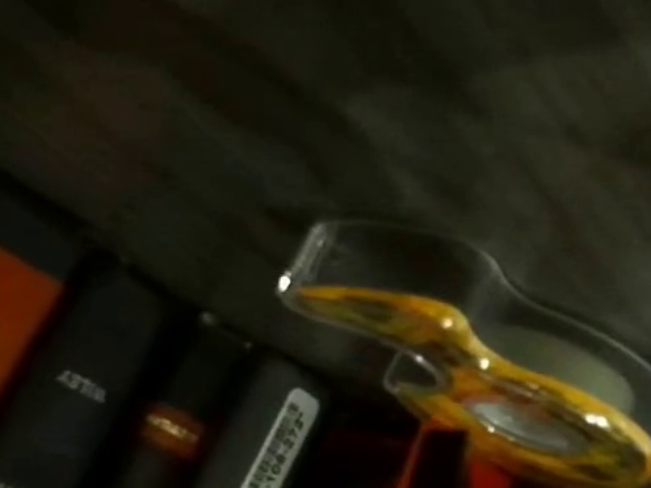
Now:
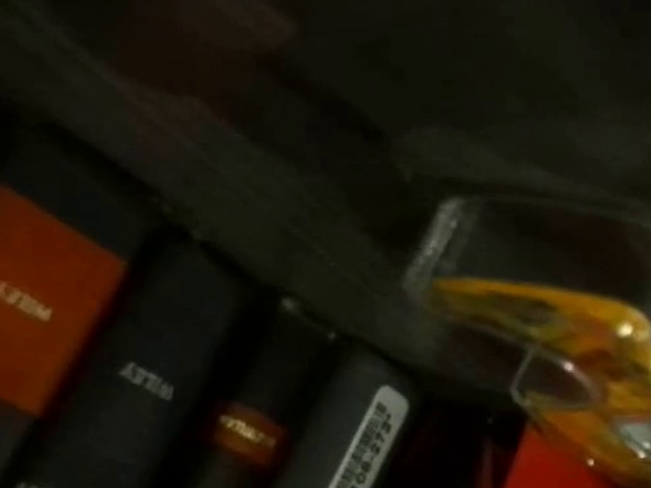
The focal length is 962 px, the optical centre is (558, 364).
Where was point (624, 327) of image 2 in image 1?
[446, 320]
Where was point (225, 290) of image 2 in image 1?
[150, 307]
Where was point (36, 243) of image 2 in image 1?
out of view
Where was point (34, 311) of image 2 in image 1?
out of view
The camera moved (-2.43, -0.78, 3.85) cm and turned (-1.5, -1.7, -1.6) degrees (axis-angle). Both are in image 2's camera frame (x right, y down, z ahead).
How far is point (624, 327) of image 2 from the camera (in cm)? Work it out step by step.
Match in image 1: (446, 320)
Lens distortion: small
Corrected for the turn = (446, 320) rotated by (1.5, 1.7, 1.6) degrees = (476, 292)
Parallax in x = 476 − 624 = -148 px
Pixels from centre = 476 − 558 = -82 px
Depth = (focal length × move right − pixels from centre × move ahead) / parallax = (962 × (-2.43) − (-82) × 3.85) / (-148) = (-2337.66 − (-315.7)) / (-148) = -2021.96 / (-148) = 13.7 cm
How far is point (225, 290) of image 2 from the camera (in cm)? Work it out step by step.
Match in image 1: (150, 307)
Lens distortion: small
Corrected for the turn = (150, 307) rotated by (1.5, 1.7, 1.6) degrees = (185, 272)
Parallax in x = 185 − 225 = -40 px
Pixels from centre = 185 − 558 = -373 px
Depth = (focal length × move right − pixels from centre × move ahead) / parallax = (962 × (-2.43) − (-373) × 3.85) / (-40) = (-2337.66 − (-1436.05)) / (-40) = -901.61 / (-40) = 22.5 cm
